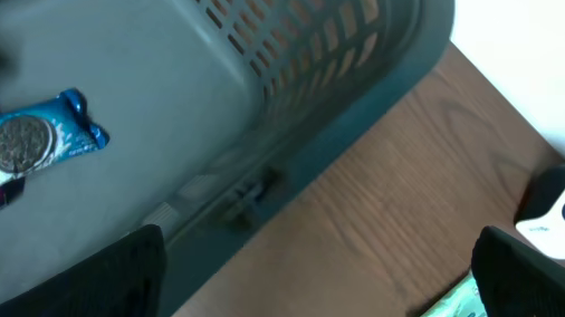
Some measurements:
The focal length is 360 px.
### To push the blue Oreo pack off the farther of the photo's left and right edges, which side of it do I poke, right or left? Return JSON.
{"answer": "left"}

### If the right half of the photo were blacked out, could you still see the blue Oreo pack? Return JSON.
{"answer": "yes"}

